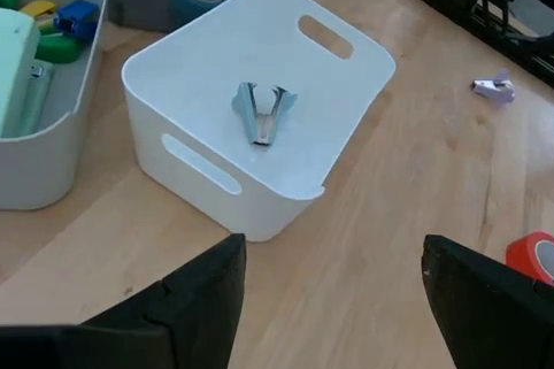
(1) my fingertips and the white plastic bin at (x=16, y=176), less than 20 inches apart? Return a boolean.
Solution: True
